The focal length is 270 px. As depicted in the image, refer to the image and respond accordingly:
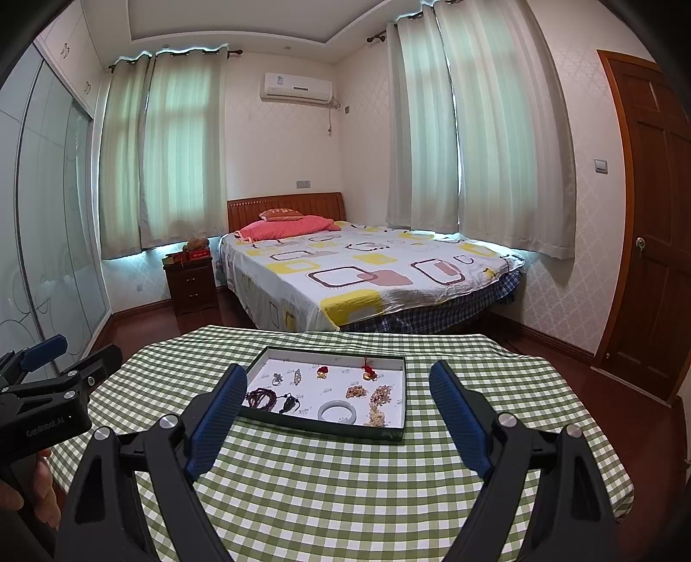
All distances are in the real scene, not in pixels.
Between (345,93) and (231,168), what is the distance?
165.8cm

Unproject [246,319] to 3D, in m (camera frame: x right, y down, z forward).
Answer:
(-0.719, 0.180, 2.047)

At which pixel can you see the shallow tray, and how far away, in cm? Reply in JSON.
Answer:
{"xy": [320, 428], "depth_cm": 40.4}

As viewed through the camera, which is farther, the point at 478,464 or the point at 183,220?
the point at 183,220

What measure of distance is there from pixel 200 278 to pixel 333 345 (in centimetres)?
190.8

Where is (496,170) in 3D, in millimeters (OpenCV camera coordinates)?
(1054, -835, 1356)

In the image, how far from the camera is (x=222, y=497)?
27.7cm

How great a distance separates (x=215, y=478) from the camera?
0.307 meters

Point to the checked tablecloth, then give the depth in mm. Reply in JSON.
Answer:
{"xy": [346, 484], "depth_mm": 312}

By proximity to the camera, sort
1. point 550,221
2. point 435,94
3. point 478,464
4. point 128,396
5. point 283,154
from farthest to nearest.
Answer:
1. point 283,154
2. point 435,94
3. point 550,221
4. point 128,396
5. point 478,464

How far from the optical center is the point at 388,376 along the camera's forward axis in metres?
0.549

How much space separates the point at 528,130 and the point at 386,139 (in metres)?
1.488

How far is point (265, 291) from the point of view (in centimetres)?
117.9

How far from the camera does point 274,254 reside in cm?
152.6

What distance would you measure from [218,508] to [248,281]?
134.8 cm

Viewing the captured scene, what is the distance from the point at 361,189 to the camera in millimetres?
2778

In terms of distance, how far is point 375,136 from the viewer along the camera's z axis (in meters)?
2.368

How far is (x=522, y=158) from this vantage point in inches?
45.97

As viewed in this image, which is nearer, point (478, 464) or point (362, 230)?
point (478, 464)
